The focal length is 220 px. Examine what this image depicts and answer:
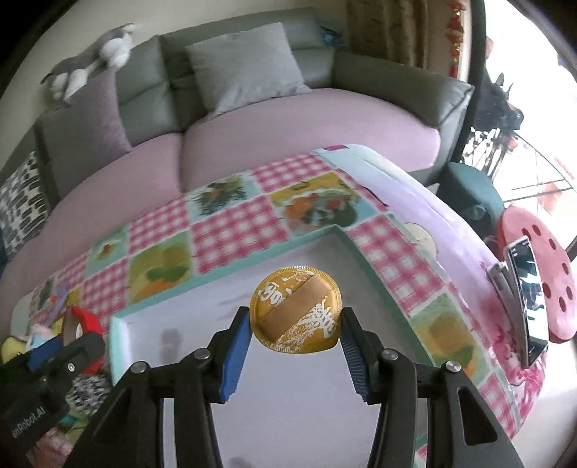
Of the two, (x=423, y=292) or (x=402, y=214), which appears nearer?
(x=423, y=292)

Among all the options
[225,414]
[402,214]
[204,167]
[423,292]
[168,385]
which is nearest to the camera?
[168,385]

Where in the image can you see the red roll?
(81, 324)

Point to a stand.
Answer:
[509,295]

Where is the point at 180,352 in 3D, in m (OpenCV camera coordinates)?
(-0.117, 0.104, 0.195)

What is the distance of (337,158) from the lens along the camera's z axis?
37.4cm

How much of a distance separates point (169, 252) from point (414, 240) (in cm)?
32.9

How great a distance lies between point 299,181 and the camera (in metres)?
0.337

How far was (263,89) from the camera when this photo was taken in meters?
0.612

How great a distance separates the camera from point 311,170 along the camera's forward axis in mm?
354

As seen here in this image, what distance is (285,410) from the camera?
158 millimetres

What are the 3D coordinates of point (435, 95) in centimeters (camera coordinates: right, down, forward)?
(46.5, -51.7, 46.9)

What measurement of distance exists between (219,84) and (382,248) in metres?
0.746

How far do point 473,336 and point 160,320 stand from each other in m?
0.352

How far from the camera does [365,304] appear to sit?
0.207 meters

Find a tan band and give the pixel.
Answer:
[296, 311]

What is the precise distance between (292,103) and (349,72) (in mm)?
405

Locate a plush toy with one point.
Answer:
(94, 58)

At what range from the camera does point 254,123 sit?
0.523m

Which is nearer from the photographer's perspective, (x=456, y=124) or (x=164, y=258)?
(x=164, y=258)

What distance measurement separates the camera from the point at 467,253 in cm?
23.0
